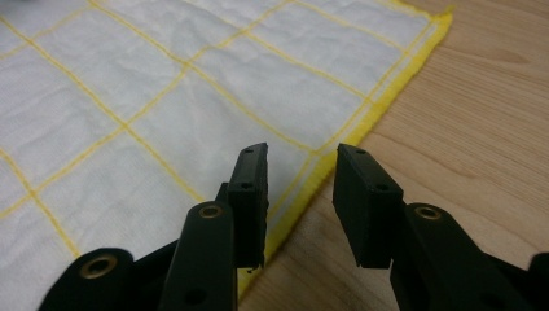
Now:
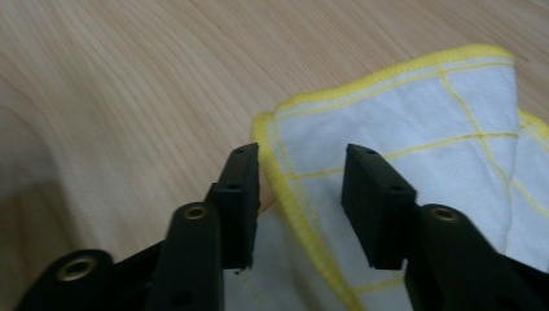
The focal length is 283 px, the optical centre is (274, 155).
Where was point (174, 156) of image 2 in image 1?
[45, 59]
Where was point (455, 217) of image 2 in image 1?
on the gripper
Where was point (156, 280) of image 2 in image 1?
on the gripper
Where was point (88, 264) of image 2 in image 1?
on the gripper
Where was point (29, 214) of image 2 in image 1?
out of view
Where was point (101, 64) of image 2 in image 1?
out of view
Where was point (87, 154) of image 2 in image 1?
out of view
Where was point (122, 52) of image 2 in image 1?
out of view
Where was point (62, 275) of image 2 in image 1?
on the gripper
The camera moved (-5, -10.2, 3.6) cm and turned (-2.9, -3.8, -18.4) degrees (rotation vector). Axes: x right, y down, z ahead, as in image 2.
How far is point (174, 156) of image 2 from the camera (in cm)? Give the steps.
Match in image 1: (45, 59)
Lens distortion: small
Corrected for the turn = (45, 59) rotated by (2.9, 3.8, 18.4) degrees = (112, -16)
Disparity in y = -16 - 156 = -172 px
Pixels from centre = -16 - 155 = -171 px
Depth = (focal length × move down - pixels from centre × move ahead) / disparity = (283 × (-10.2) - (-171) × 3.6) / (-172) = (-2886.6 - (-615.6)) / (-172) = -2271 / (-172) = 13.2 cm
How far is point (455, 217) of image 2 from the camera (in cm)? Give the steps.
Match in image 1: it moves with the camera, so can't triangulate
Depth ≈ 6.6 cm
